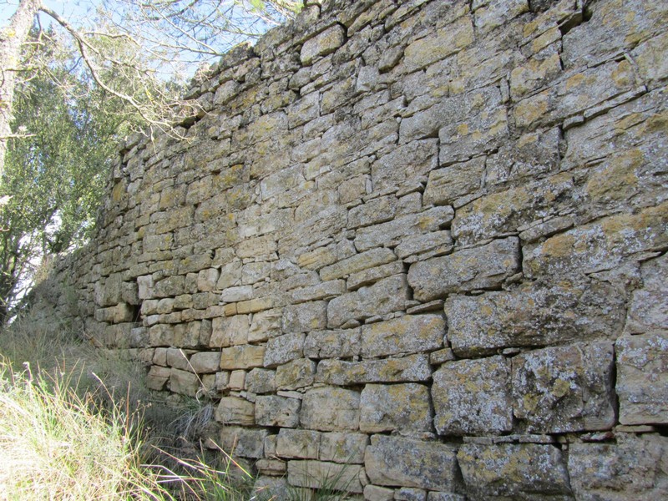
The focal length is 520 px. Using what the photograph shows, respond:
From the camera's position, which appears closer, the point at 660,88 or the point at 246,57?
the point at 660,88

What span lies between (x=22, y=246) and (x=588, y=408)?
28.7ft

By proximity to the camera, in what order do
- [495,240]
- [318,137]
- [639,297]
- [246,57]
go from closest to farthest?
[639,297] < [495,240] < [318,137] < [246,57]

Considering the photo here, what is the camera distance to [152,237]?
199 inches

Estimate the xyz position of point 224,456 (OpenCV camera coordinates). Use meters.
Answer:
(-0.74, 1.39, 3.52)

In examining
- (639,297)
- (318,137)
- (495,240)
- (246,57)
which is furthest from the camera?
(246,57)

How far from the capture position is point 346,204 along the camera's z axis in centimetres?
339

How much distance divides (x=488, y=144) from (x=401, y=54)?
1013mm

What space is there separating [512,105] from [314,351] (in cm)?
183

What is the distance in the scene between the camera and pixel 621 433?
2008 millimetres

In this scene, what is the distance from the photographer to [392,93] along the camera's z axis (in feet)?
11.0

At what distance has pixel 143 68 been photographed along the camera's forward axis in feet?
19.2

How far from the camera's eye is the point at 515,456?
2.24 meters

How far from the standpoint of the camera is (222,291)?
13.5 feet

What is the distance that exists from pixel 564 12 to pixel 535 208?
1057 mm

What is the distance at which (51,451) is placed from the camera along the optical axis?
294 cm

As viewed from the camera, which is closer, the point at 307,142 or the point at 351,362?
the point at 351,362

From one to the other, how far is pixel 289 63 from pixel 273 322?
6.87ft

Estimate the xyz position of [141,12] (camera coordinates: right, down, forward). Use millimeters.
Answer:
(-2263, -2803, 6137)

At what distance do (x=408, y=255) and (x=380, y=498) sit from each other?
1.27 meters

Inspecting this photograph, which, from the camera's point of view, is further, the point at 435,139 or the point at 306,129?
the point at 306,129

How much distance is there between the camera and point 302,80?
4059 millimetres

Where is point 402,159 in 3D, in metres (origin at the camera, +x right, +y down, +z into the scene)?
(0.41, -0.55, 3.16)
